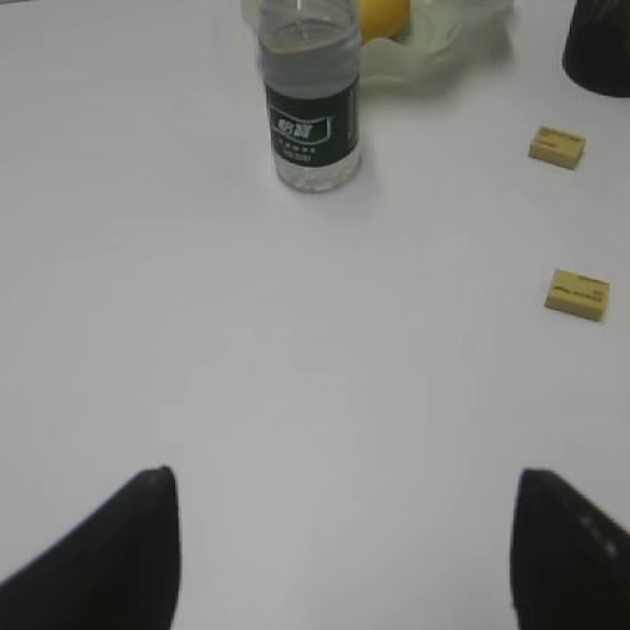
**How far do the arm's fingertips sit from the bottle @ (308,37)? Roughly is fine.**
0.34 m.

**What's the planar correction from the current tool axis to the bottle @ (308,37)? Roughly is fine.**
Left 0.01 m, up 0.08 m.

